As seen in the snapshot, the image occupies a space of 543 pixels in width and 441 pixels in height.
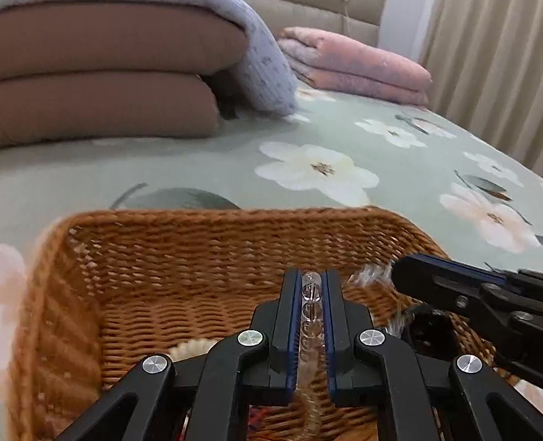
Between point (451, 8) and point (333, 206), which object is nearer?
point (333, 206)

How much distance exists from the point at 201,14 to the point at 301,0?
4.233ft

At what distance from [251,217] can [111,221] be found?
0.101 meters

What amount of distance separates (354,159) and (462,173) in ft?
0.954

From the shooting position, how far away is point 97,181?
342 mm

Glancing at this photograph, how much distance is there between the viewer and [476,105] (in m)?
1.476

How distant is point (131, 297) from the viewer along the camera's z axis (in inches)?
8.14

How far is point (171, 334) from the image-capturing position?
19.1cm

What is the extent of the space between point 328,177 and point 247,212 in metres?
0.247

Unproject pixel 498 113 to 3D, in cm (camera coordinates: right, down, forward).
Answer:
(128.3, -60.0, 134.9)

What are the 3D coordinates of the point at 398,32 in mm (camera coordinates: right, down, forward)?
(869, -1339, 1781)

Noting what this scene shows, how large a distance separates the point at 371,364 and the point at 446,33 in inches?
89.39

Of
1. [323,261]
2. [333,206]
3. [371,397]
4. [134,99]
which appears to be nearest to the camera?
[371,397]

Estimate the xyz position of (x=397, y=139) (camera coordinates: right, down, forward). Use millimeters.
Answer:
(312, -202, 713)

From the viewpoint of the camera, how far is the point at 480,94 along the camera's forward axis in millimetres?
1437

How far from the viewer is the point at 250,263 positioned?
234 millimetres

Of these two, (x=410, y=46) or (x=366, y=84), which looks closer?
(x=366, y=84)

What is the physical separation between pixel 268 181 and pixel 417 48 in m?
2.195

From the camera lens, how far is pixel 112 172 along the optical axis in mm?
365

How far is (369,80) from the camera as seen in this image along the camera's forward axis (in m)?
1.124

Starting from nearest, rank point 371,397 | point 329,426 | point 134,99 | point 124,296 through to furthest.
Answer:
point 371,397, point 329,426, point 124,296, point 134,99

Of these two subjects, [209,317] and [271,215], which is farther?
[271,215]

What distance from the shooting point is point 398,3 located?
1.637m
